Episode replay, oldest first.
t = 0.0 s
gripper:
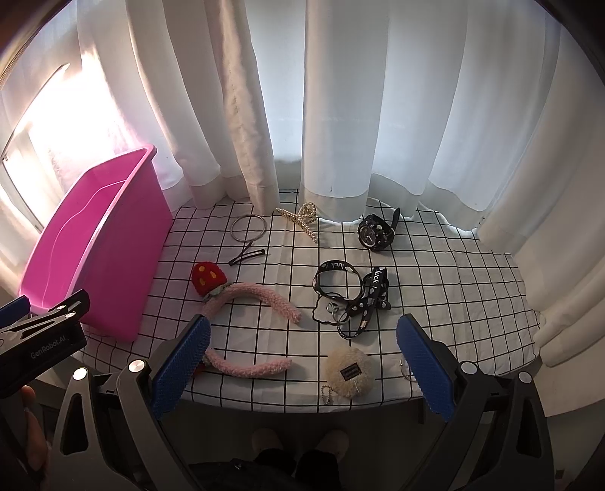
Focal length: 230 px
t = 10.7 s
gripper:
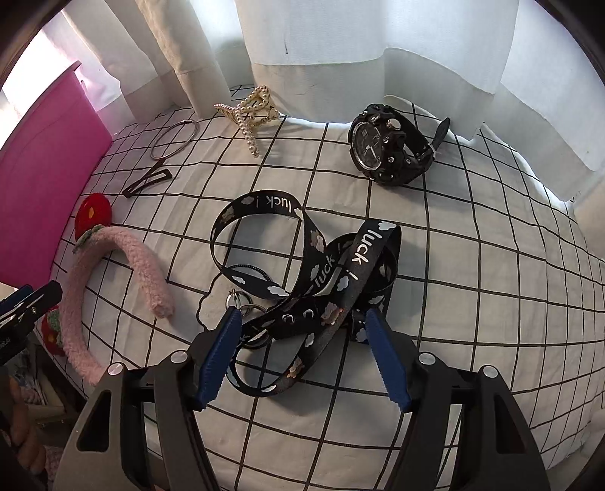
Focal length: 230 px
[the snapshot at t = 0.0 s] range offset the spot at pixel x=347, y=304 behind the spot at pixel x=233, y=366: 77 mm
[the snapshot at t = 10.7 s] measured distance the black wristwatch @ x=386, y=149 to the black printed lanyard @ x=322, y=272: 92 mm
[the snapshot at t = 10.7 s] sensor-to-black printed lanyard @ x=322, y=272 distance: 140 mm
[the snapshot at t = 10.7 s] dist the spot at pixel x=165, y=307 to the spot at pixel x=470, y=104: 316 mm
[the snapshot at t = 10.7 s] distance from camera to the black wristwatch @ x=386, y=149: 137 mm
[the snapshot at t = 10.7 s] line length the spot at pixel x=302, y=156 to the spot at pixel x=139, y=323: 199 mm
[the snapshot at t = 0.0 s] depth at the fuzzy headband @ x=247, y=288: 355 mm
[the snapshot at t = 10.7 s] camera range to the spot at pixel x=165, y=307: 137 mm
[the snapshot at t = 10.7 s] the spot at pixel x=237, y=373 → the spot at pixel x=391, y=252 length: 120 mm
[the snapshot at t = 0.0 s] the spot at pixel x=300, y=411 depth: 277 mm
